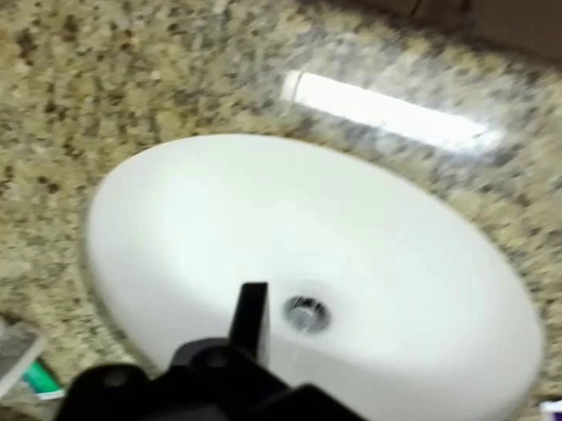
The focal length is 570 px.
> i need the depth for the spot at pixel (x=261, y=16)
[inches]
About 15.1 inches.
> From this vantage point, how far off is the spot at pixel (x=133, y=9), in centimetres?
About 40.7 centimetres.
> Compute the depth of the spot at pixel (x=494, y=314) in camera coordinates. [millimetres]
About 456 millimetres.
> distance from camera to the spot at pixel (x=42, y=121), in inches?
About 18.6 inches.
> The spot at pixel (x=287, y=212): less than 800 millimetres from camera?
Yes.
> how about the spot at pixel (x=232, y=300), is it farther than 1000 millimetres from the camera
No.
